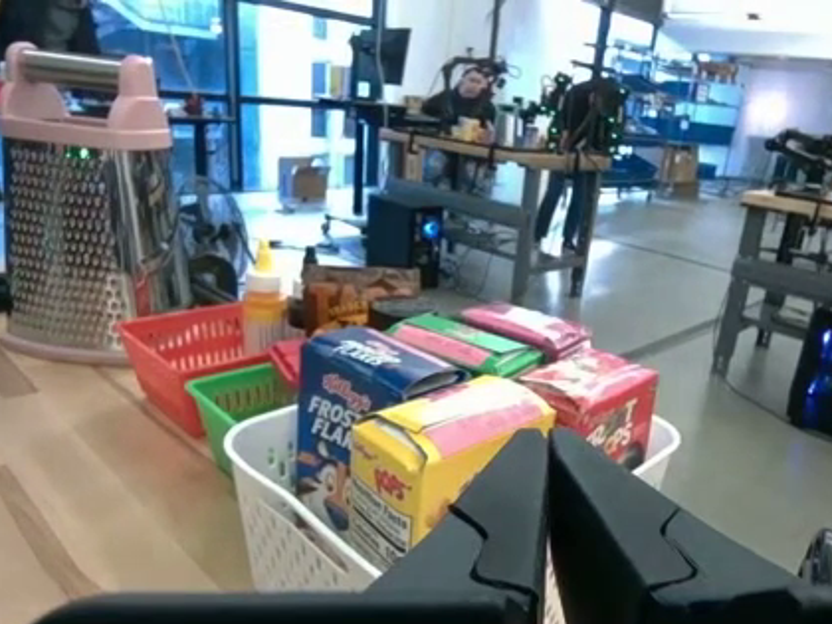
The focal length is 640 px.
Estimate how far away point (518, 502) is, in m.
0.077
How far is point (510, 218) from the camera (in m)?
2.537
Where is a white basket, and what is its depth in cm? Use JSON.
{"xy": [306, 557], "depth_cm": 25.3}
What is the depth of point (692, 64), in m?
3.803
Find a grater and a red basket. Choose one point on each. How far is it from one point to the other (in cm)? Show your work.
Grater: at (98, 274), depth ≈ 53.2 cm
Red basket: at (187, 345), depth ≈ 50.2 cm
Gap in the image plane ≈ 10.8 cm
Depth gap = 53.2 − 50.2 = 3.0 cm
Straight-line distance = √(gap in the image plane² + depth gap²) = √(10.8² + 3.0²) = 11.2 cm
